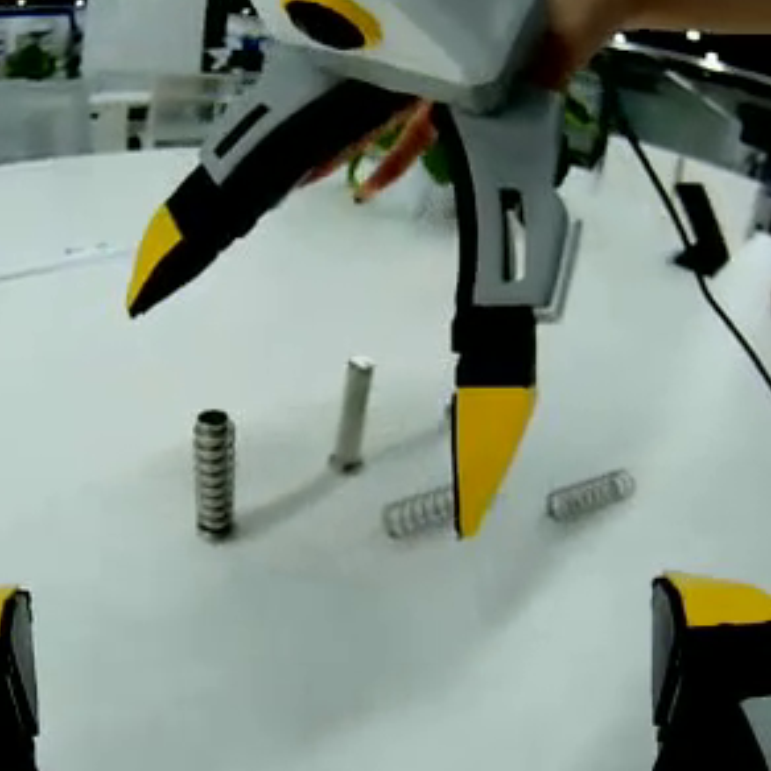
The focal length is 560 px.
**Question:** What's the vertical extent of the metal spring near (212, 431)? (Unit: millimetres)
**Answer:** 57 mm

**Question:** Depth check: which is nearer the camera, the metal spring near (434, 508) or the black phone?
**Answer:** The metal spring

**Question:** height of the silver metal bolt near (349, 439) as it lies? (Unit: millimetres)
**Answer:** 58 mm

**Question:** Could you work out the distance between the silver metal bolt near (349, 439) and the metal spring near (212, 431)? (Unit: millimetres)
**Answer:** 84 mm

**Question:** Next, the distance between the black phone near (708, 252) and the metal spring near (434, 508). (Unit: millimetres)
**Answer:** 786 mm

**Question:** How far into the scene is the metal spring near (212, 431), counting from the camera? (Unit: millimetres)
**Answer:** 195 mm

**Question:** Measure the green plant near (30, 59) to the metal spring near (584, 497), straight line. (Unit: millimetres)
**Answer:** 3331 mm

